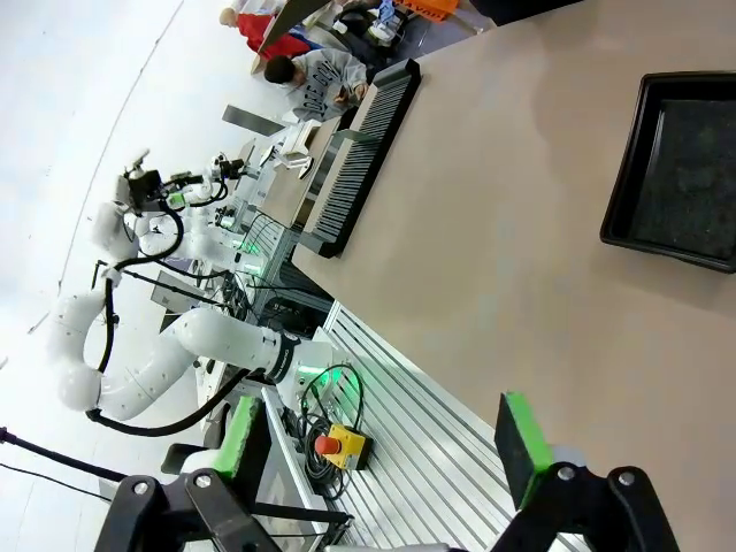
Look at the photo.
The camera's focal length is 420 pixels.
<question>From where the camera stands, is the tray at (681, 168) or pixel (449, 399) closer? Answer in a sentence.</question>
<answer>The tray at (681, 168) is the nearer one.</answer>
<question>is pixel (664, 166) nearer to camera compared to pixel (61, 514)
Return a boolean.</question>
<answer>true</answer>
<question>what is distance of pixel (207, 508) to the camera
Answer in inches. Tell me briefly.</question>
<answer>Estimated at 3.2 inches.</answer>
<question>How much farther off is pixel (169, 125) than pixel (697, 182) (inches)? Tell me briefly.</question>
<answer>Looks like 159.4 inches.</answer>
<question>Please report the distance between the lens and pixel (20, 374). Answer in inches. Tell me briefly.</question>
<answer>115.6 inches from the camera.</answer>
